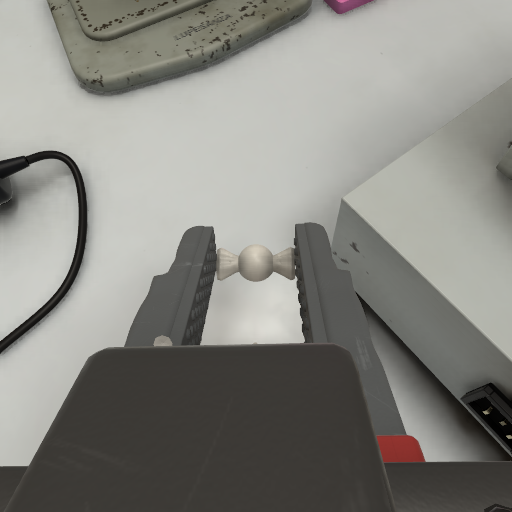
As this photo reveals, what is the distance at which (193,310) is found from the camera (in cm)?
11.7

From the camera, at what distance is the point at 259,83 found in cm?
32.8

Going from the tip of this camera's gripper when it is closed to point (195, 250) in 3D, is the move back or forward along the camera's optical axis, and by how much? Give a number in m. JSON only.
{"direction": "back", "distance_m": 0.023}

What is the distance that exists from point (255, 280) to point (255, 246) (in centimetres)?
1.3

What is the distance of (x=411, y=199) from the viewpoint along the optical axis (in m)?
0.187

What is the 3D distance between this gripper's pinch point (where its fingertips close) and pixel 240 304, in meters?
0.089

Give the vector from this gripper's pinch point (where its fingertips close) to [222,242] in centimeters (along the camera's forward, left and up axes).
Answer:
(10.1, 2.0, 0.4)

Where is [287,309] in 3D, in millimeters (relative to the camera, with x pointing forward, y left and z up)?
(248, -18, -30)

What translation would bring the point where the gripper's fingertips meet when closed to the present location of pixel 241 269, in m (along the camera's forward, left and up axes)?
(-0.001, 0.005, -0.010)

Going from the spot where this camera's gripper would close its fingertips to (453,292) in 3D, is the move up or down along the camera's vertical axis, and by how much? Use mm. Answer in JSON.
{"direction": "down", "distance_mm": 19}

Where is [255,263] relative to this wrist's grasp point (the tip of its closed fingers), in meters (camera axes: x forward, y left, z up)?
(-0.005, 0.000, -0.007)

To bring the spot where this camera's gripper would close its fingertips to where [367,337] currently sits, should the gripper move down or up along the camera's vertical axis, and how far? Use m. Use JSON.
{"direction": "down", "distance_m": 0.023}

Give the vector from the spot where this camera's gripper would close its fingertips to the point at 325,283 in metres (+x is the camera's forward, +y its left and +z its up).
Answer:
(-0.046, -0.020, -0.012)

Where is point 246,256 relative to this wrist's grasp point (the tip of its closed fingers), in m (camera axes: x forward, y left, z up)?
(-0.004, 0.003, -0.005)

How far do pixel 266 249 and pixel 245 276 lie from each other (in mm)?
13

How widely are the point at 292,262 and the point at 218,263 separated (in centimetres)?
2.8

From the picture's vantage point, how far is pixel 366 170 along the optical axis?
288 mm

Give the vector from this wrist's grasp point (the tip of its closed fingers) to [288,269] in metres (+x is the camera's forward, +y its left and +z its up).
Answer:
(-0.003, -0.013, -0.010)

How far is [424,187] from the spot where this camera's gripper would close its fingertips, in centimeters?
8.1

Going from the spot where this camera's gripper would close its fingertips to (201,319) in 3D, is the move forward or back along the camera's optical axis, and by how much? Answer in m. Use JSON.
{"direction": "back", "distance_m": 0.040}
